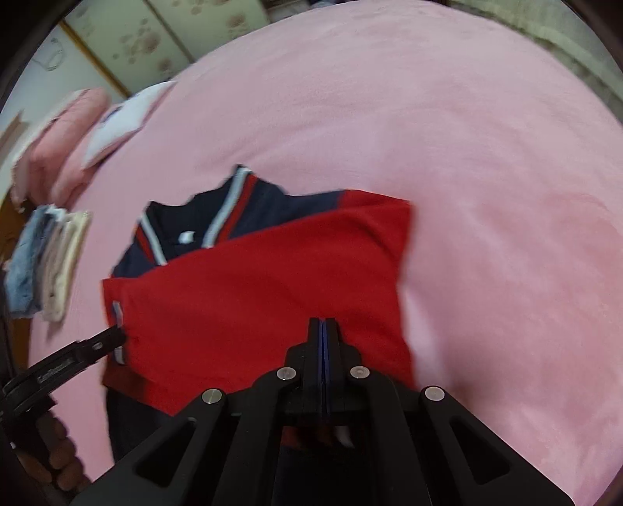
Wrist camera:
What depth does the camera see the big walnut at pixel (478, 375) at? Not visible.
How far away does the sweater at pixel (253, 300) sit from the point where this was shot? 13.5 cm.
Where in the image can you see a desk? Not found.
